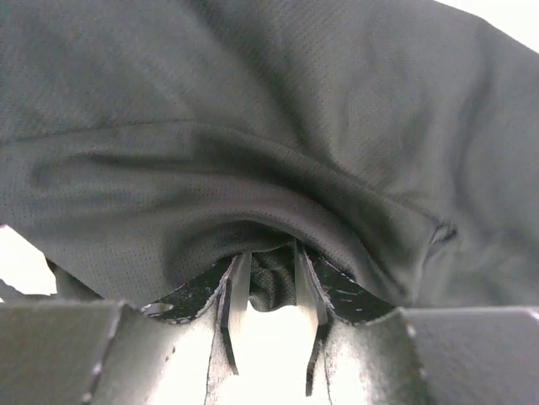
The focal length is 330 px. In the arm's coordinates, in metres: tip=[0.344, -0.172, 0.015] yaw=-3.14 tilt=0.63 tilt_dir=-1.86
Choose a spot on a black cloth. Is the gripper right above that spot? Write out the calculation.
Black cloth: at (180, 135)
Spot straight below the gripper: (270, 245)
Gap right in the image ≈ -0.036 m
Gap up in the image ≈ 0.049 m
Image right, in the arm's axes = (cos(yaw), sin(yaw)) = (cos(-3.14), sin(-3.14)) = (-1.000, -0.002)
Image up, in the arm's axes = (-sin(yaw), cos(yaw)) = (0.002, -1.000)
Move = gap right · image right + gap up · image up = -0.036 · (-1.000, -0.002) + 0.049 · (0.002, -1.000) = (0.036, -0.049) m
New position = tip + move = (0.344, -0.172) + (0.036, -0.049) = (0.380, -0.221) m
Length of the move = √(0.036² + (-0.049)²) = 0.061 m
Lined up (within 0.02 m)? 0.061 ≥ 0.02, so no
